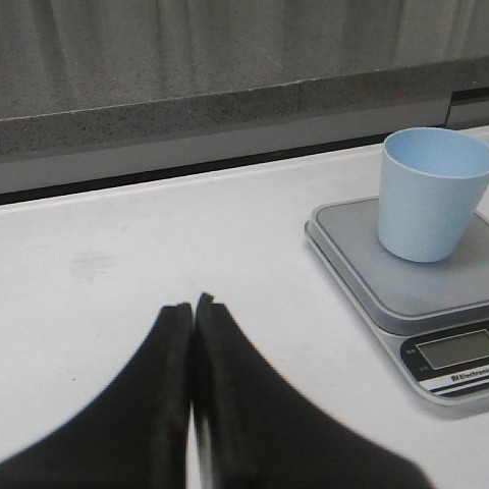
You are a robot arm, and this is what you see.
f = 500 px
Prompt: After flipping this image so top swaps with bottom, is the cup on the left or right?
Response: right

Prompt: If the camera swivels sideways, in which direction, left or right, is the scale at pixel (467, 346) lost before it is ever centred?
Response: left

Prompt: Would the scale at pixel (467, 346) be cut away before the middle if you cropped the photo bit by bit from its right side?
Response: yes

